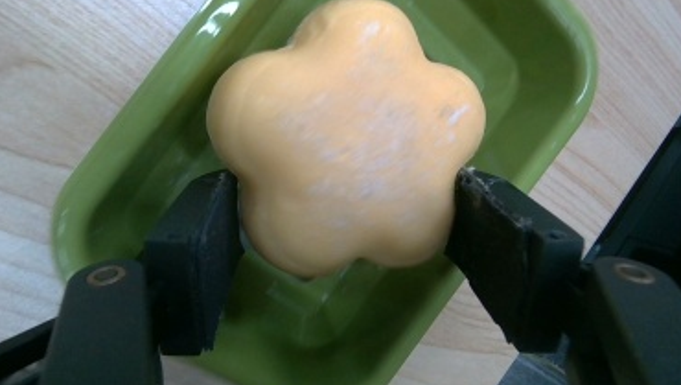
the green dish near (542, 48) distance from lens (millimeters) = 116
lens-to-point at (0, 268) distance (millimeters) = 107
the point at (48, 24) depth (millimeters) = 100
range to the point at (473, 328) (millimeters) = 163
